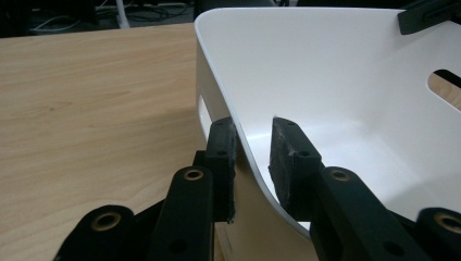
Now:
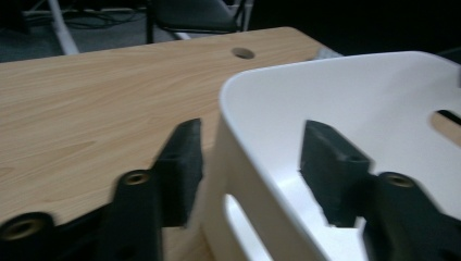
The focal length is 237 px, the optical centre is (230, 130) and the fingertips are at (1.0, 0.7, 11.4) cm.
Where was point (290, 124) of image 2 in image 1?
[277, 75]
